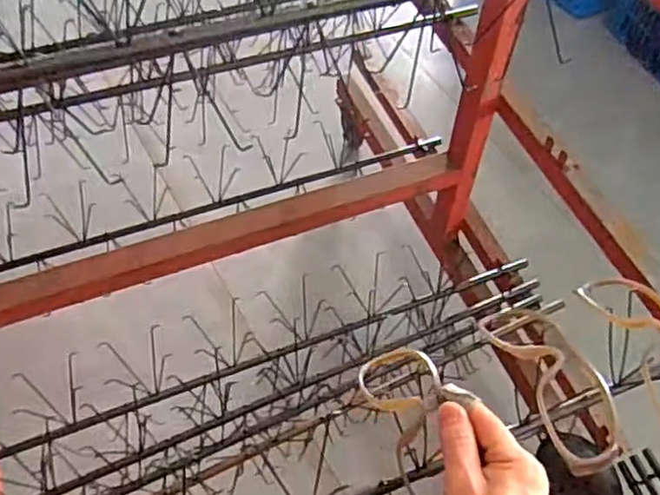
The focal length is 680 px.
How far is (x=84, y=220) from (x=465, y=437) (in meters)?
0.65

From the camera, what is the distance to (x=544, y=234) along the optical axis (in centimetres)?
113.9

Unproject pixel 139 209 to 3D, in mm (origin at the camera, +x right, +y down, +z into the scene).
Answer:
(-259, -51, 932)

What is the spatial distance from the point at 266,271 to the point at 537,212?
1.542ft

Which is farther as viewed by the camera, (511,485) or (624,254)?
(624,254)

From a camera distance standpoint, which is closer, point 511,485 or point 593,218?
point 511,485

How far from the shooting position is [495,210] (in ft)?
3.92

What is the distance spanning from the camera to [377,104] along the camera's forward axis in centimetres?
112.3

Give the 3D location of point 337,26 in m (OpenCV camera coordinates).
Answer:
(0.010, -0.300, 0.921)

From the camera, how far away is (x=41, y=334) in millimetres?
961

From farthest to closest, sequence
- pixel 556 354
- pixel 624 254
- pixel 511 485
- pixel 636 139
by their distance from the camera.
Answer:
pixel 636 139 → pixel 624 254 → pixel 556 354 → pixel 511 485

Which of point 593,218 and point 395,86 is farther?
point 395,86

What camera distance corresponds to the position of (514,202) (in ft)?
3.83

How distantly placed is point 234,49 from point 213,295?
0.40 metres

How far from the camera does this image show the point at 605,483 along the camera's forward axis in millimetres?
774

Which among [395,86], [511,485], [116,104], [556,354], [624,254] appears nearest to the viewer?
[511,485]

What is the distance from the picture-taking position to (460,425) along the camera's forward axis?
0.43m

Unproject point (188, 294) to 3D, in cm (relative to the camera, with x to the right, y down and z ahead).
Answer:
(-21.3, 7.2, 103.4)

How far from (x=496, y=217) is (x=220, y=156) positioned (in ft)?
1.72

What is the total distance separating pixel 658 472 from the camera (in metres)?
0.84

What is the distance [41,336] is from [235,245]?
318 millimetres

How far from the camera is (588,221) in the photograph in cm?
70.0

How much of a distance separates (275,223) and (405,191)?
0.18m
